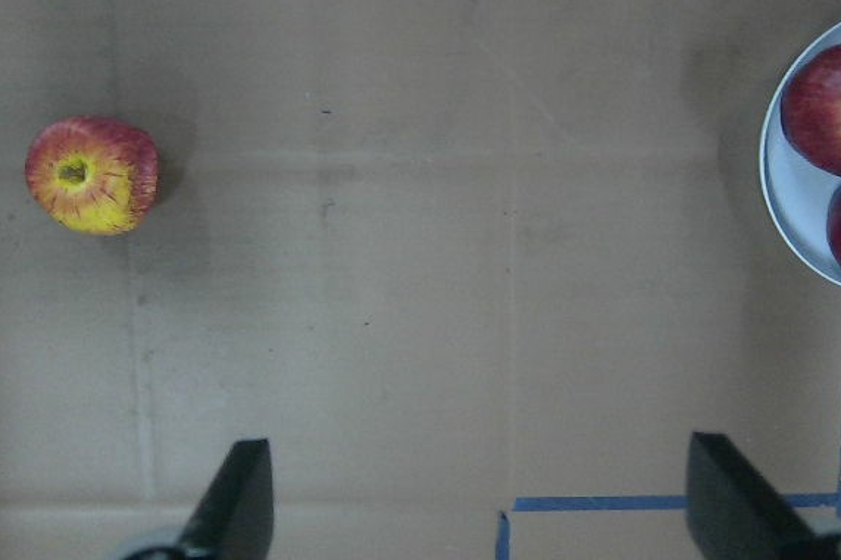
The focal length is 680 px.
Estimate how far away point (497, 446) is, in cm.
46.1
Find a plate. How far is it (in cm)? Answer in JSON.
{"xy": [799, 191], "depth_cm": 43.5}
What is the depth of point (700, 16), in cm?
42.8
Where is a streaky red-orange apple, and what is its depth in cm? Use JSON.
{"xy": [90, 171], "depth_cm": 37.7}
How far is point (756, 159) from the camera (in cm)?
43.8
